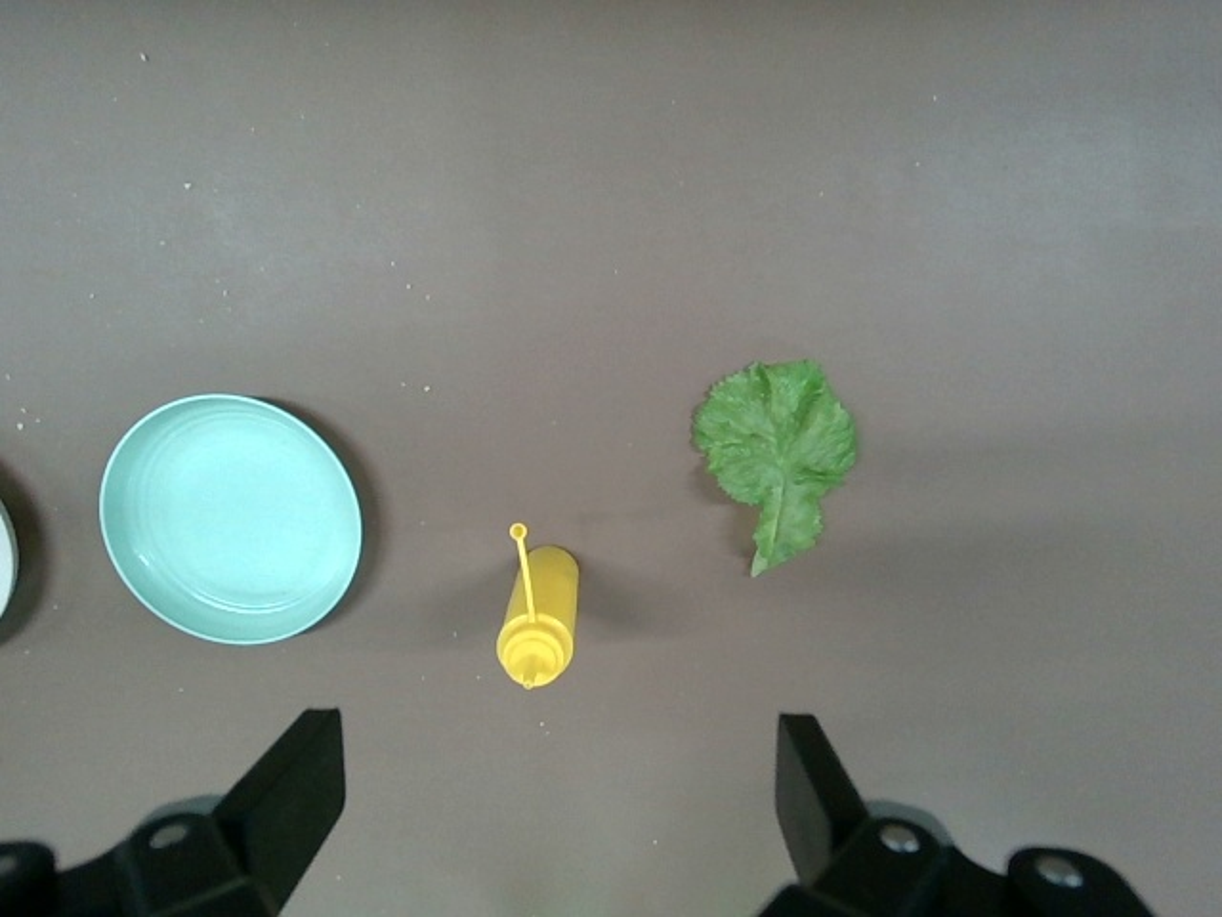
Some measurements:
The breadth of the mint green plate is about twenty centimetres.
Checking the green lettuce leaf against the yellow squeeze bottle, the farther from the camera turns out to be the green lettuce leaf.
